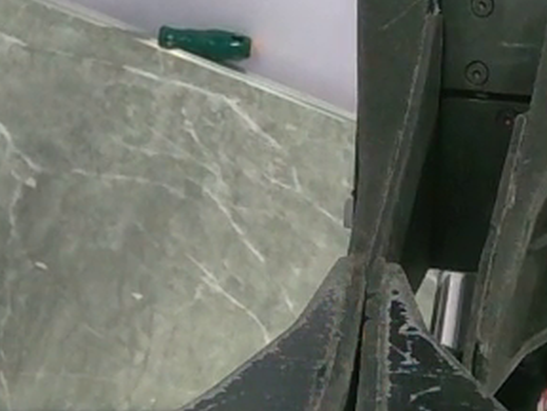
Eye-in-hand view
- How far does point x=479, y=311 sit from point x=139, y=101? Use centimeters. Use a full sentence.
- The distance of point x=139, y=101 from point x=479, y=311 is about 59.2 centimeters.
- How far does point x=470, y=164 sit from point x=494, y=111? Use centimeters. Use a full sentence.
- The distance of point x=494, y=111 from point x=470, y=164 is about 1.5 centimeters.
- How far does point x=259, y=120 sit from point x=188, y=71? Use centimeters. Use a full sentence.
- The distance of point x=188, y=71 from point x=259, y=120 is about 8.1 centimeters.
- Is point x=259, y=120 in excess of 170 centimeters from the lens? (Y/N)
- N
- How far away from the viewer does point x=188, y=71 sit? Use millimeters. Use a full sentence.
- From the viewpoint of this photo, point x=188, y=71 is 761 millimeters away.
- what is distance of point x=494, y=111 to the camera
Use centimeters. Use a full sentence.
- Measured from the camera, point x=494, y=111 is 20.3 centimeters away.
